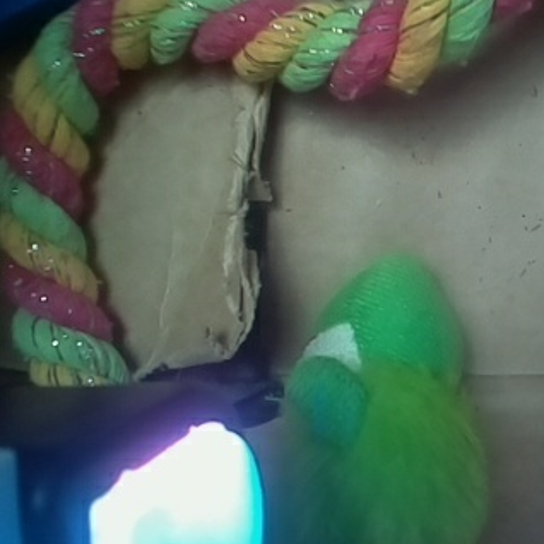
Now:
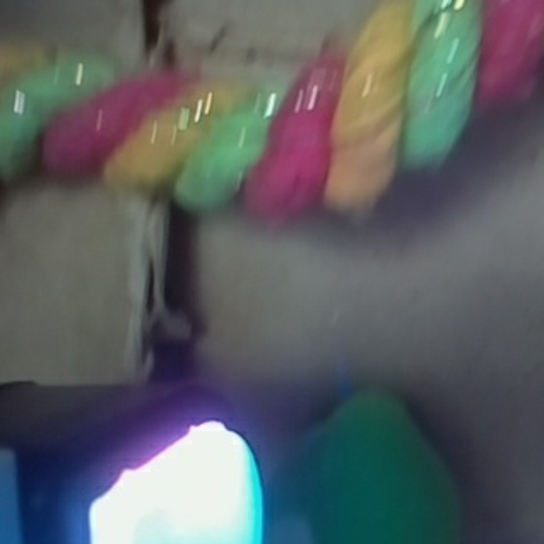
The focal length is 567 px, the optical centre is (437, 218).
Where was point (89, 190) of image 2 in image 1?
[211, 86]
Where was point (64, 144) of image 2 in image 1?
[212, 35]
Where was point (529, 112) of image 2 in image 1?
[534, 57]
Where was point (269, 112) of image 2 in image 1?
[360, 13]
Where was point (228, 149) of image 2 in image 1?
[329, 38]
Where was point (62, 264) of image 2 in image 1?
[182, 139]
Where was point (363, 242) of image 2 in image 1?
[404, 146]
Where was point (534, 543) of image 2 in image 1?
[521, 408]
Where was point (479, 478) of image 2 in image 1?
[480, 347]
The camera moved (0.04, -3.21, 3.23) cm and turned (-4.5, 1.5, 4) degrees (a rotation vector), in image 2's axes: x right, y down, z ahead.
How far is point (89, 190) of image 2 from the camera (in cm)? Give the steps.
Same point in image 1: (211, 86)
Lens distortion: too large to triangulate
Depth ≈ 9.2 cm
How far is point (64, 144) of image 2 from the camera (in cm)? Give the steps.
Same point in image 1: (212, 35)
Lens distortion: too large to triangulate
Depth ≈ 7.5 cm
